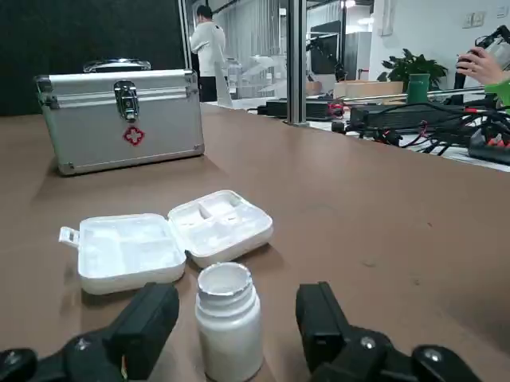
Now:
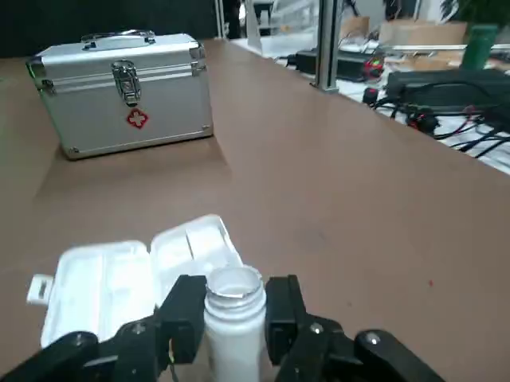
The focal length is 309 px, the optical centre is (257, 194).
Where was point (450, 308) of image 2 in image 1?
[451, 236]
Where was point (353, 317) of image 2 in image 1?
[371, 249]
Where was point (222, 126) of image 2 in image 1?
[210, 150]
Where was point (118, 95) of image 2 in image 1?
[117, 113]
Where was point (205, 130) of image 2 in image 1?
[197, 148]
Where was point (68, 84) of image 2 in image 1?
[72, 100]
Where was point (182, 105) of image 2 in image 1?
[177, 124]
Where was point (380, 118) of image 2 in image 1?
[350, 138]
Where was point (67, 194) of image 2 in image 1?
[66, 198]
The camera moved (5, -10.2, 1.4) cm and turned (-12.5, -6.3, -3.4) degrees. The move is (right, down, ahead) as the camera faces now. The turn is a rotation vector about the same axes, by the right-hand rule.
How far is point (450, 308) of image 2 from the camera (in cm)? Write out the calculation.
In image 1: (451, 236)
Lens distortion: small
Without the rotation = (451, 236) rotated by (12.5, 6.3, 3.4) degrees = (499, 182)
Disparity in y = 182 − 308 = -126 px
Pixels from centre = 182 − 194 = -12 px
Depth = (focal length × move down − pixels from centre × move ahead) ÷ disparity = (309 × (-10.2) − (-12) × 1.4) ÷ (-126) = (-3151.8 − (-16.8)) ÷ (-126) = -3135 ÷ (-126) = 24.9 cm
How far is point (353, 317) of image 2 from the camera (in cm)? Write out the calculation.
In image 1: (371, 249)
Lens distortion: small
Without the rotation = (371, 249) rotated by (12.5, 6.3, 3.4) degrees = (407, 190)
Disparity in y = 190 − 317 = -127 px
Pixels from centre = 190 − 194 = -4 px
Depth = (focal length × move down − pixels from centre × move ahead) ÷ disparity = (309 × (-10.2) − (-4) × 1.4) ÷ (-127) = (-3151.8 − (-5.6)) ÷ (-127) = -3146.2 ÷ (-127) = 24.8 cm
